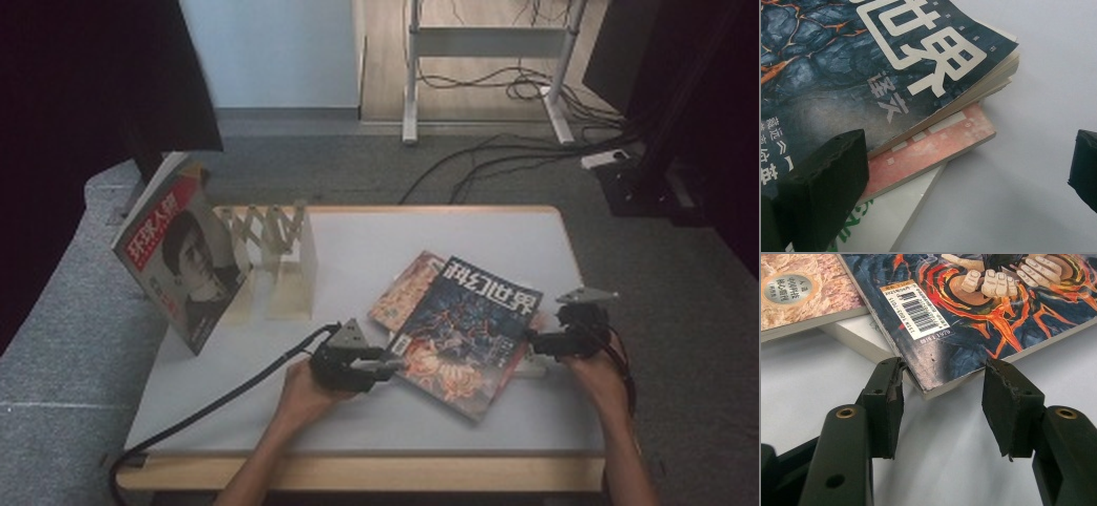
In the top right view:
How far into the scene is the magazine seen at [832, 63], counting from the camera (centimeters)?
11.3 cm
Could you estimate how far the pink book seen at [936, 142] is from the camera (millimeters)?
106 mm
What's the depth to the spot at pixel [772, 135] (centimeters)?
9.7 cm
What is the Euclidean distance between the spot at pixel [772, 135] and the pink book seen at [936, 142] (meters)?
0.067 m
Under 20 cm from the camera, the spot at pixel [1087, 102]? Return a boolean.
True
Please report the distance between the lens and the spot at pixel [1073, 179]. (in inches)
3.2 in
